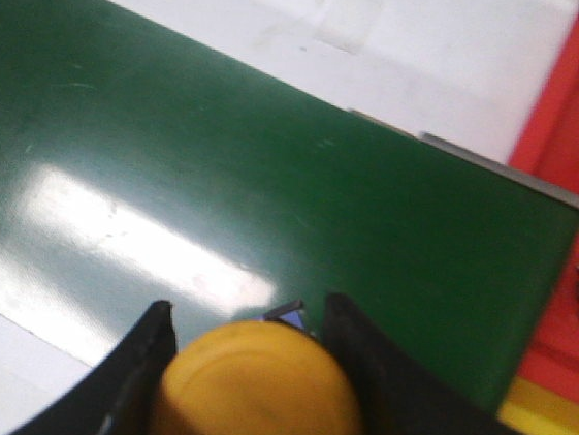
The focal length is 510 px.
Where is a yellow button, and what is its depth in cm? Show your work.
Position in the image: (254, 391)
Opposite edges: (158, 390), (351, 390)
Size in the image = 351 - 158 = 193 px
True size ≈ 3.4 cm
Distance from the camera = focal length · true size / size in the image = 510 · 3.4 / 193 = 9.0 cm
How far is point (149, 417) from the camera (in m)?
0.087
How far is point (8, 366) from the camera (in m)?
0.278
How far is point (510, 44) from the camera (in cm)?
30.3
